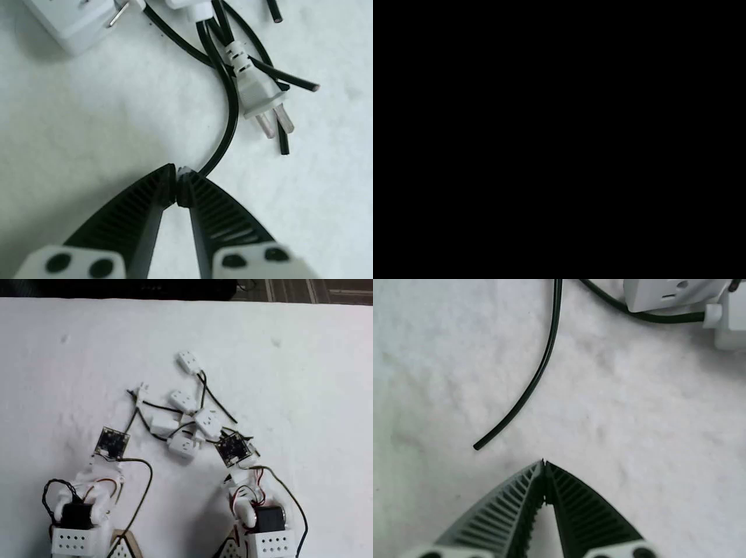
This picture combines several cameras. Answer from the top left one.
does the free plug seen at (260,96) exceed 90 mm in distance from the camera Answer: yep
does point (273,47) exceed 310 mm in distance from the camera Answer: nope
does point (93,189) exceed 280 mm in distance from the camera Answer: nope
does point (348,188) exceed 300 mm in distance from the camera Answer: nope
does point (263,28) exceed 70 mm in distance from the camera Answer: yep
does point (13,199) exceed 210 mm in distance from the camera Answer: nope
